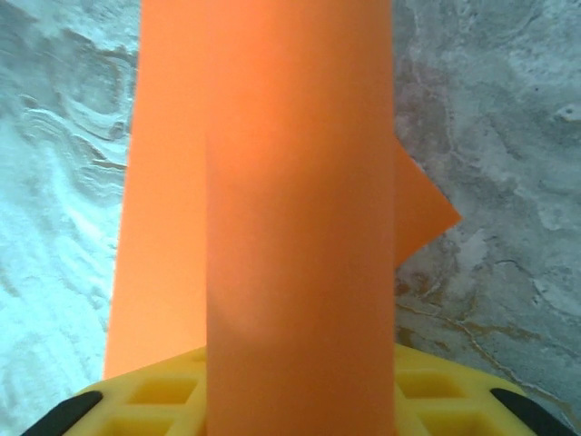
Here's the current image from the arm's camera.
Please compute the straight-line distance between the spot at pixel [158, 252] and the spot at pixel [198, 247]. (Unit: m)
0.021 m
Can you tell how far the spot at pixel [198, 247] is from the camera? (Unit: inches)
4.7 in
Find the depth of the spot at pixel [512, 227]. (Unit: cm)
7.7 cm
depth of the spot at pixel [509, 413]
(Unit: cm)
5.6 cm
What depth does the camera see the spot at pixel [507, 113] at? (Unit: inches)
2.9 in
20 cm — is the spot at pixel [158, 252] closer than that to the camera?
Yes
